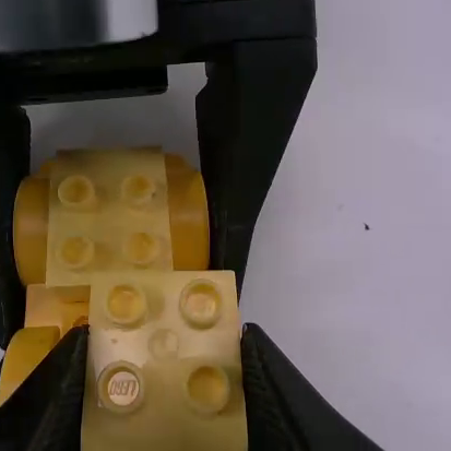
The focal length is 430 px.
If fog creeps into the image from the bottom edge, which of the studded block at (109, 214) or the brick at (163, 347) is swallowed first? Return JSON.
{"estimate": "the brick"}

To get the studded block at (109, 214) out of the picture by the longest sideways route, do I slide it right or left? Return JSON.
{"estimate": "right"}

